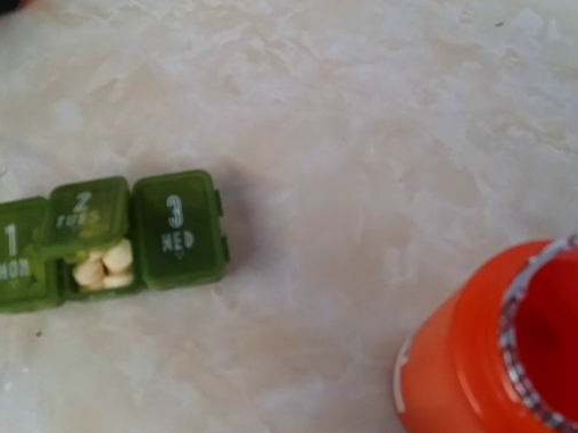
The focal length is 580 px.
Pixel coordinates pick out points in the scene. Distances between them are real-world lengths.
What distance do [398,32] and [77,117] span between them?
14.9 centimetres

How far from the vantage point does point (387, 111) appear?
24.2 cm

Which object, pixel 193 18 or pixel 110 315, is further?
pixel 193 18

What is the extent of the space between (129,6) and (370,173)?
14.3 cm

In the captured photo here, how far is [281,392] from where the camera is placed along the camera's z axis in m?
0.200

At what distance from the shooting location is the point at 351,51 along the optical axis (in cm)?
25.4

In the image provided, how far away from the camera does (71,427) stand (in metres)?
0.196

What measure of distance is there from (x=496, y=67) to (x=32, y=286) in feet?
0.699

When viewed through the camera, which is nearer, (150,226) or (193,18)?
(150,226)

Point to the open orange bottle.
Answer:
[544,352]

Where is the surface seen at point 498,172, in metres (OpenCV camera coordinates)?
(0.086, -0.018, 0.231)

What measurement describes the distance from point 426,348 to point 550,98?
15.3cm

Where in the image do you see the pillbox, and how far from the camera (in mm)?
(100, 244), 171 mm

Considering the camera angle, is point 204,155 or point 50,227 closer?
point 50,227

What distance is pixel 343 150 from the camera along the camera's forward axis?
0.235m

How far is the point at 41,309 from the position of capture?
0.212 metres

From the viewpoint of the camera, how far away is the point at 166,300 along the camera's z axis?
0.213 metres

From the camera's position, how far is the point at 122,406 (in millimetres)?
199

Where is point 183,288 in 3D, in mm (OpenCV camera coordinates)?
(-37, 25, 199)
